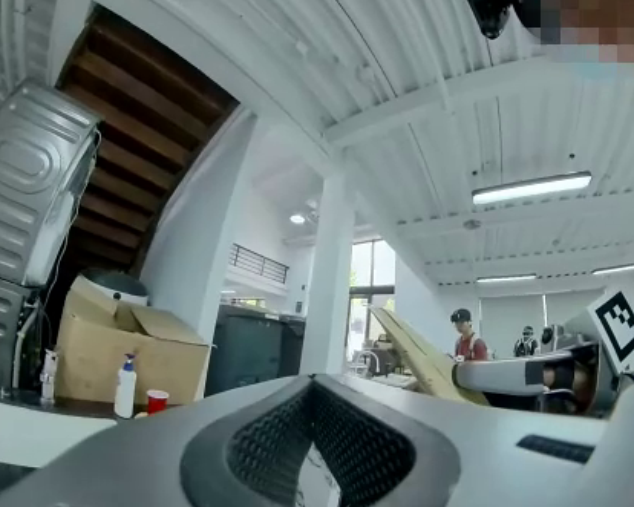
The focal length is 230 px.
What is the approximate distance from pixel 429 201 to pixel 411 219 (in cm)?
49.5

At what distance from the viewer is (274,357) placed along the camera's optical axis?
154.4 cm

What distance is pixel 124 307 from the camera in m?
0.99

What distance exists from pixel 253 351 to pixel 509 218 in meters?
3.27

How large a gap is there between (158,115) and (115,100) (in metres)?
0.36

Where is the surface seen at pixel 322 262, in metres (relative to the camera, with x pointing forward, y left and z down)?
(1.834, -0.043, 0.073)

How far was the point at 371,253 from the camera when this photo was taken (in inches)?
249.61

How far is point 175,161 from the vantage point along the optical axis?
5.470 ft

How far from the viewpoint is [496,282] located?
4324 millimetres

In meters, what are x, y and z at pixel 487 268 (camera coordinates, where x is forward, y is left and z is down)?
(4.171, -3.501, 0.276)

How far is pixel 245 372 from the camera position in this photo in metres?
1.31

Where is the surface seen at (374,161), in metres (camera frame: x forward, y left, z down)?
(2.262, -0.587, -0.939)

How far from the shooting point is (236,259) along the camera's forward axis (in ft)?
19.59

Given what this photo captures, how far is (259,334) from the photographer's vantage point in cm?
146.8

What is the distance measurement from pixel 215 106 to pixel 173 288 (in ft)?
4.51

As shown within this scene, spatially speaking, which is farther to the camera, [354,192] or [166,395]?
[354,192]

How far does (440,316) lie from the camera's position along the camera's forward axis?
5.45 meters

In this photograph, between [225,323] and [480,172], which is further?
[480,172]

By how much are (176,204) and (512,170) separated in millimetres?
3422

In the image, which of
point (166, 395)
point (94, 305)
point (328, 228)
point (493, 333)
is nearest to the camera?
point (166, 395)

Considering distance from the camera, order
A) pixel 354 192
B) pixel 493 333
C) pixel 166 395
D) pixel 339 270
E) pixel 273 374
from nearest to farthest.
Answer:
pixel 166 395 → pixel 273 374 → pixel 339 270 → pixel 354 192 → pixel 493 333

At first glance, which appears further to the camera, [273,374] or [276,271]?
[276,271]

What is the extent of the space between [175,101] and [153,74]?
27.2 cm
